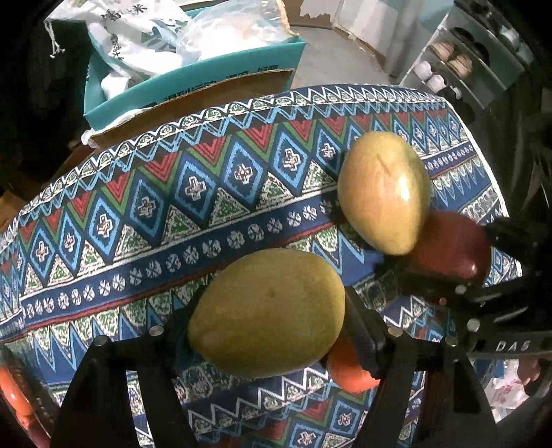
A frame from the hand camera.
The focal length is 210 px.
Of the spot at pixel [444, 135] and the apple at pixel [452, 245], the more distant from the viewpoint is the spot at pixel [444, 135].
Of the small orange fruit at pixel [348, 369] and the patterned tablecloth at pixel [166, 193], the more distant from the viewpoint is the patterned tablecloth.
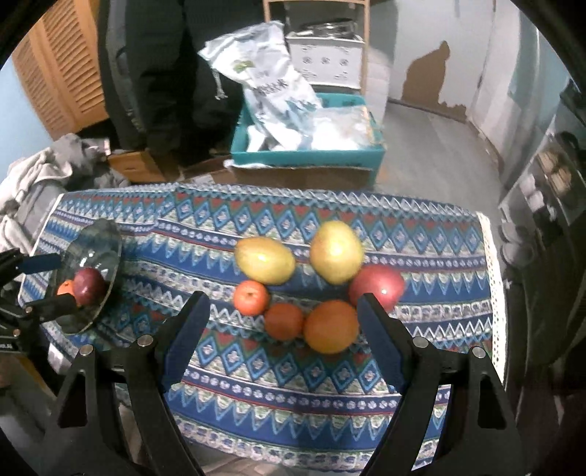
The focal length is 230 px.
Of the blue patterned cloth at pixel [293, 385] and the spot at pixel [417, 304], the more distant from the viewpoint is the spot at pixel [417, 304].
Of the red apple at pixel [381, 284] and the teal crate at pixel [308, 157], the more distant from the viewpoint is the teal crate.
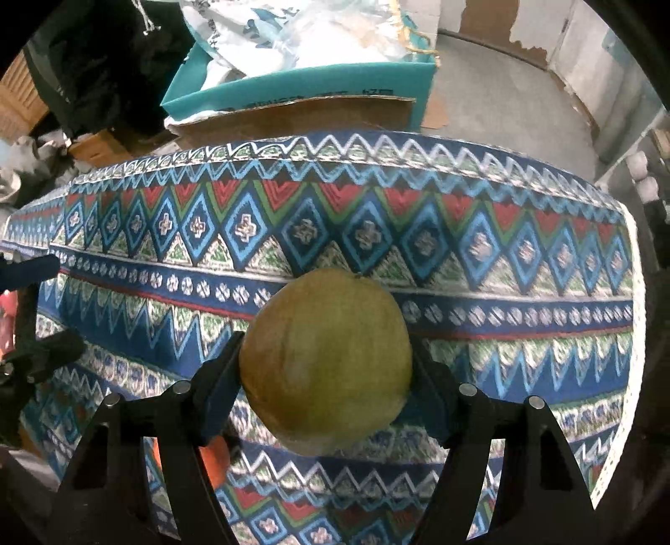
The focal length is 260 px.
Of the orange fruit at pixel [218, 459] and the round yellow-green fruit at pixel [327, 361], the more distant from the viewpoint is the orange fruit.
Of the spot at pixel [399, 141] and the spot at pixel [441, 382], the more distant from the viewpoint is the spot at pixel [399, 141].
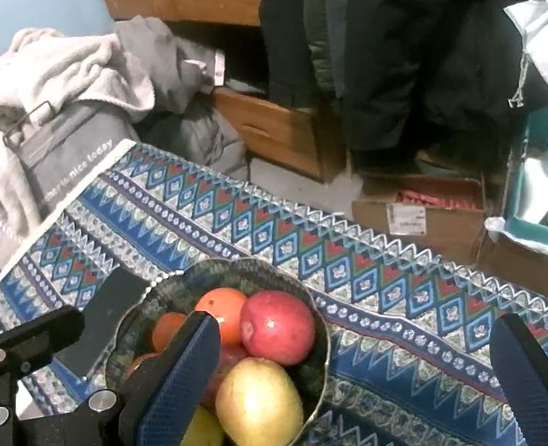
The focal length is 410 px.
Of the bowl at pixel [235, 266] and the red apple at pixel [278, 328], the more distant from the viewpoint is the bowl.
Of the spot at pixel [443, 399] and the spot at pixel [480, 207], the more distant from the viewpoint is the spot at pixel [480, 207].
